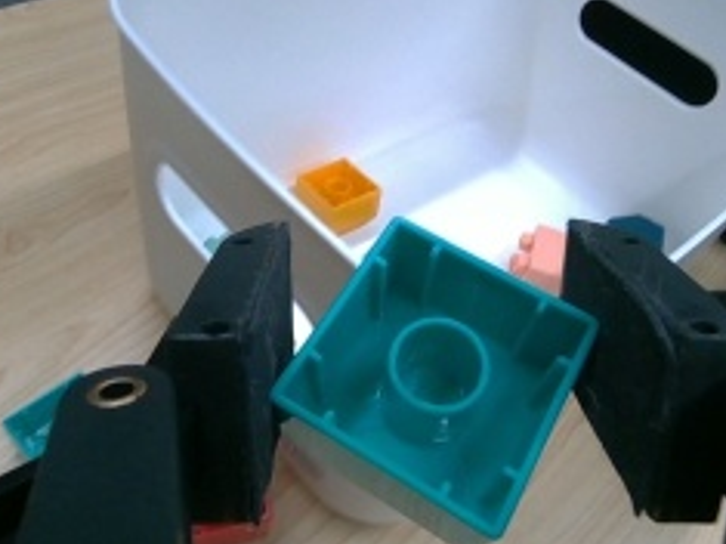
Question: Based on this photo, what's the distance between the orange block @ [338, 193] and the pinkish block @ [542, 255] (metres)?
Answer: About 0.104 meters.

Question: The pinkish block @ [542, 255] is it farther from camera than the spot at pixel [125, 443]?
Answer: Yes.

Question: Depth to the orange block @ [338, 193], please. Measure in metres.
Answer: About 0.334 meters.

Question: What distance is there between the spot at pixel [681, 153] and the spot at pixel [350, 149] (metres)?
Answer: About 0.173 meters.

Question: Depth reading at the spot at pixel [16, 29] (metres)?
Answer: About 0.403 meters.

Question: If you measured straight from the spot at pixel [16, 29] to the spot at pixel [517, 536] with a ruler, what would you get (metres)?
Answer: About 0.396 meters.

